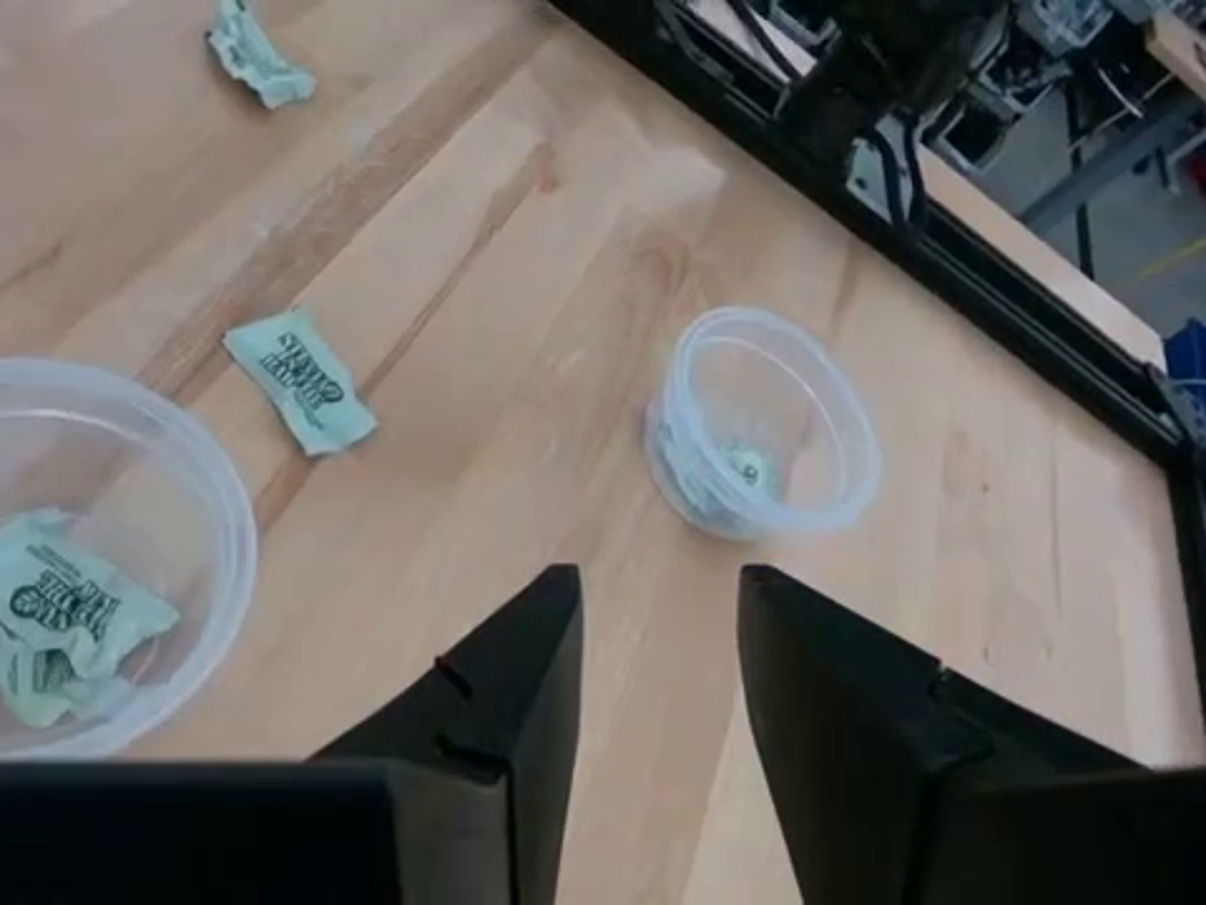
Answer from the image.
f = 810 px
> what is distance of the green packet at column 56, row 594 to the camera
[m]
0.223
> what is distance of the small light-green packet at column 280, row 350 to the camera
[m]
0.305
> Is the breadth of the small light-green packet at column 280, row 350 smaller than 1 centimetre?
no
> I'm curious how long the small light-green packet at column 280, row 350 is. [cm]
6.0
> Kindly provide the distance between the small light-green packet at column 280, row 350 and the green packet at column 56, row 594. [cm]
11.8
